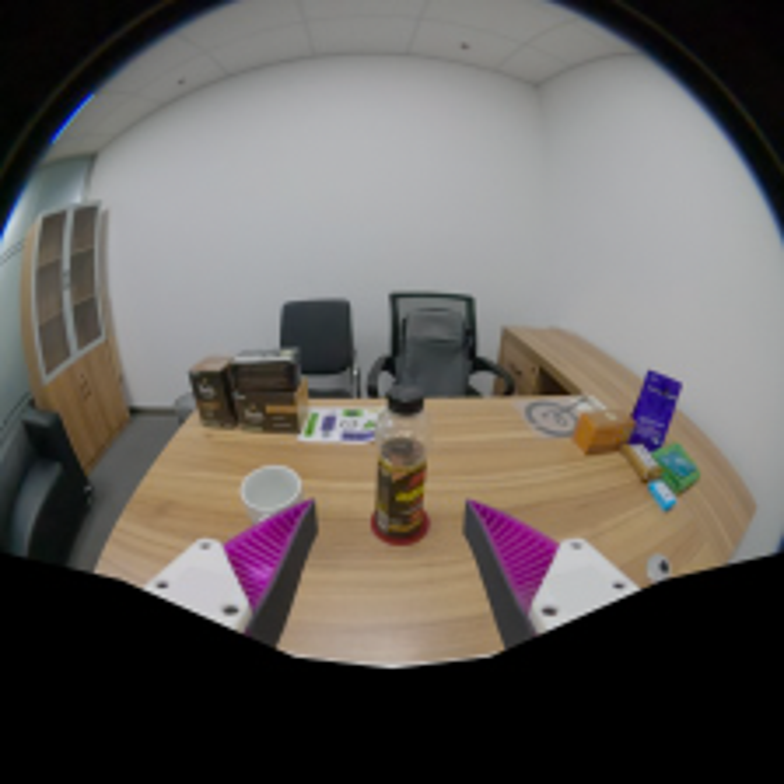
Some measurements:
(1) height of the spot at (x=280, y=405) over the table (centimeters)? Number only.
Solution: 7.3
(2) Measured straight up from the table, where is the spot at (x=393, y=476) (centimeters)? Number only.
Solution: 14.0
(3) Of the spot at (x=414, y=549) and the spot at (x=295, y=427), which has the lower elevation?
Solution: spot at (x=414, y=549)
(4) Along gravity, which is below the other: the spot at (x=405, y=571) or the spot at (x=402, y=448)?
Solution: spot at (x=405, y=571)
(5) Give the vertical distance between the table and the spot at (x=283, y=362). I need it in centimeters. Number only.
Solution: 16.7
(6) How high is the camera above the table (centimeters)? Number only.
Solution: 38.7
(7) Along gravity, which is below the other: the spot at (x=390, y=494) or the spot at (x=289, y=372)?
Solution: spot at (x=390, y=494)
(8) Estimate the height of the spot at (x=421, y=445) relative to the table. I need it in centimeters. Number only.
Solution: 18.2
